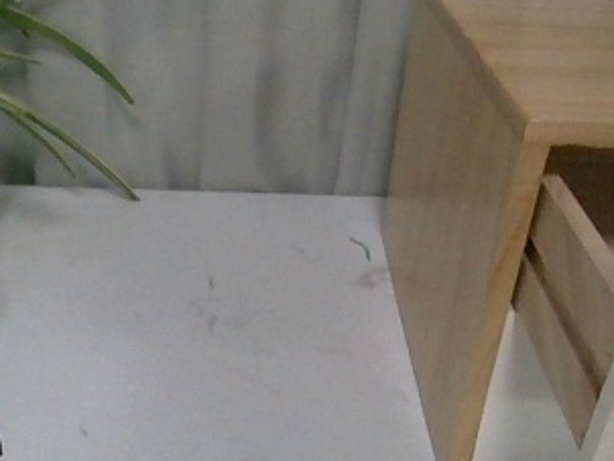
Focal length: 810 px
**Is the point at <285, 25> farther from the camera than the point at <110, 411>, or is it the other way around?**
the point at <285, 25>

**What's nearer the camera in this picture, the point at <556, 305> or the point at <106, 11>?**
the point at <556, 305>

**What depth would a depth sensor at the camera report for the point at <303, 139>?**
about 681 mm

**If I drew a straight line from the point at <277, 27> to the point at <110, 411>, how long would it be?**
about 317 mm

